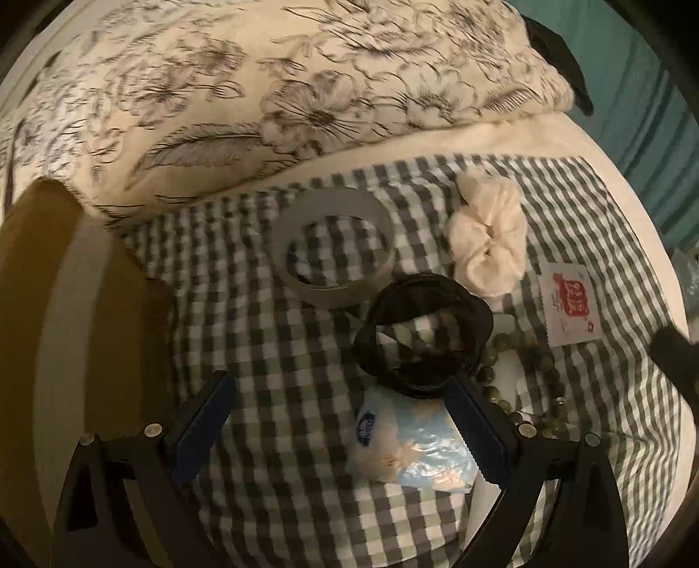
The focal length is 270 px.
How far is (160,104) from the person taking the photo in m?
0.15

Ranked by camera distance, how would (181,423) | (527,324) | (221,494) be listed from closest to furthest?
(181,423) → (221,494) → (527,324)

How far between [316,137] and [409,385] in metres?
0.21

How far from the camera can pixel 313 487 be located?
0.12 metres

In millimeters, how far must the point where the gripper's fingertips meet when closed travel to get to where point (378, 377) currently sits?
23

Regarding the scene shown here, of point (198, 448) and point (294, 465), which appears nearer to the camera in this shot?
point (198, 448)

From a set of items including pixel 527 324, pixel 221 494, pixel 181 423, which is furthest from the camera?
pixel 527 324

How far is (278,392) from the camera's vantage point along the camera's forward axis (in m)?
0.15

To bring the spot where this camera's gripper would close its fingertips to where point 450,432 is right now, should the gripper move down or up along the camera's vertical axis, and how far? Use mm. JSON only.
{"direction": "down", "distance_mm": 38}

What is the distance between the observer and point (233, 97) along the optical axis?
16.5cm

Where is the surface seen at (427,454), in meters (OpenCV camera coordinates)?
(0.045, 0.083, 0.120)

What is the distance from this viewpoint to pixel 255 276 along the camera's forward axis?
0.18 metres

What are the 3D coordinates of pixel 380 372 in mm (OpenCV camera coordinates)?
(20, 40, 138)

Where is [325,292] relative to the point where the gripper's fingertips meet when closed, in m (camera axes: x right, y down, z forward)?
(-0.009, -0.037, 0.025)

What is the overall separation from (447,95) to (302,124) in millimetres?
132

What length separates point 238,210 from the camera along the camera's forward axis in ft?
0.68

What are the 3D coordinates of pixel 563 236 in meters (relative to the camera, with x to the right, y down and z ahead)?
(0.217, -0.059, 0.192)

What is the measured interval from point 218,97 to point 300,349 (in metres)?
0.21

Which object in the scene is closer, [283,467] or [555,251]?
[283,467]

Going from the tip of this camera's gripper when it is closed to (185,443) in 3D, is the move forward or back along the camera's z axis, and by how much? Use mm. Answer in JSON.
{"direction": "back", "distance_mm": 69}

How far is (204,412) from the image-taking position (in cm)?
7.6

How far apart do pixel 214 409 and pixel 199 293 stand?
0.12 metres

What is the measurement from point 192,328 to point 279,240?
8.8 cm

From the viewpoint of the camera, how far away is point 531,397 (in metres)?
0.14

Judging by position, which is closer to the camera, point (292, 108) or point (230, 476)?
point (230, 476)

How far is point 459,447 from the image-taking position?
0.12m

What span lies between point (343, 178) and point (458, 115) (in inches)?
4.80
